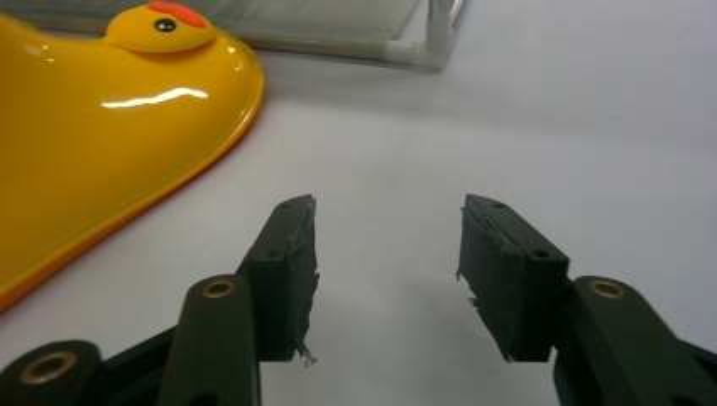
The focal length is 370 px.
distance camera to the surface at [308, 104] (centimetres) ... 20.1
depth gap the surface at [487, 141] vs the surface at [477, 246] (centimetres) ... 8.4
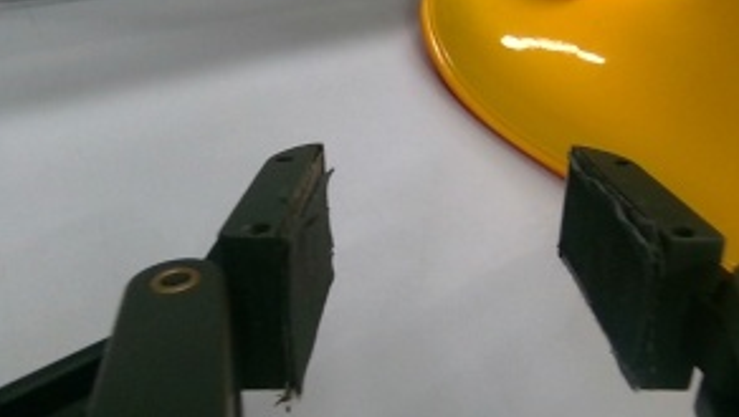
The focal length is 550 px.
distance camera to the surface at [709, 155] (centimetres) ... 16.9
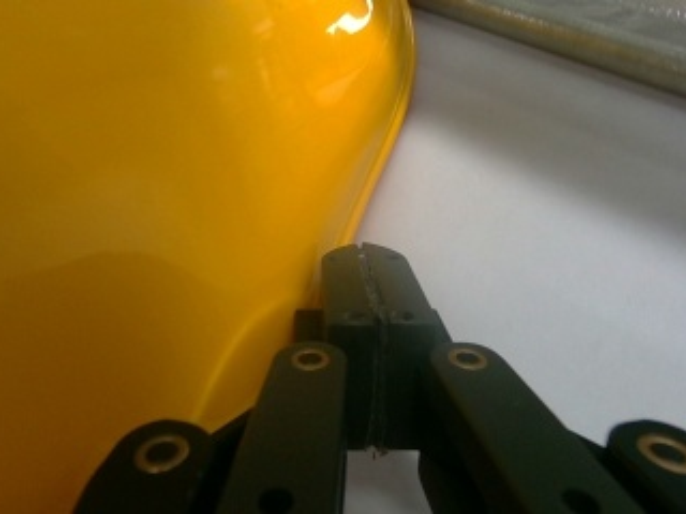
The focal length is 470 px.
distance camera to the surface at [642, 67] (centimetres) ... 14.0
